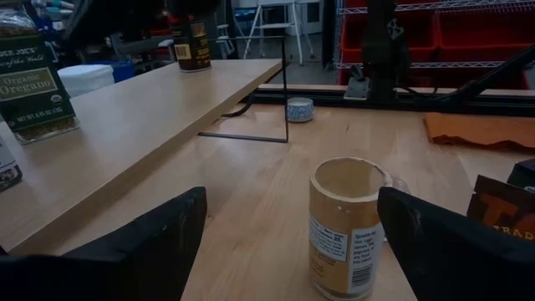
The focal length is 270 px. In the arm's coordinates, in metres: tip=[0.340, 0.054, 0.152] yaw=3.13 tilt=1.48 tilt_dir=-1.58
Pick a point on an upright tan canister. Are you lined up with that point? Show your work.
Upright tan canister: pixel (347, 226)
Where the gripper would land if lowered straight down: below the picture
Error right in the picture ≈ 0.040 m
Error up in the picture ≈ 0.056 m
Picture right, in the arm's axes = (cos(yaw), sin(yaw)) = (cos(3.13), sin(3.13)) = (-1.000, 0.012)
Picture up, in the arm's axes = (-sin(yaw), cos(yaw)) = (-0.012, -1.000)
Move = error right × picture right + error up × picture up = 0.040 × (-1.000, 0.012) + 0.056 × (-0.012, -1.000) = (-0.041, -0.056) m
New position = tip + move = (0.340, 0.054) + (-0.041, -0.056) = (0.299, -0.002) m
Distance to move = √((-0.041)² + (-0.056)²) = 0.069 m
Lined up (within 0.02 m)? 0.069 ≥ 0.02, so no
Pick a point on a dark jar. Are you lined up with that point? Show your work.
Dark jar: pixel (192, 42)
Where the gripper would land if lowered straight down: below the picture
Error right in the picture ≈ -0.121 m
Error up in the picture ≈ 0.329 m
Picture right, in the arm's axes = (cos(yaw), sin(yaw)) = (cos(3.13), sin(3.13)) = (-1.000, 0.012)
Picture up, in the arm's axes = (-sin(yaw), cos(yaw)) = (-0.012, -1.000)
Move = error right × picture right + error up × picture up = -0.121 × (-1.000, 0.012) + 0.329 × (-0.012, -1.000) = (0.117, -0.330) m
New position = tip + move = (0.340, 0.054) + (0.117, -0.330) = (0.457, -0.276) m
Distance to move = √(0.117² + (-0.330)²) = 0.350 m
Lined up (within 0.02 m)? 0.350 ≥ 0.02, so no
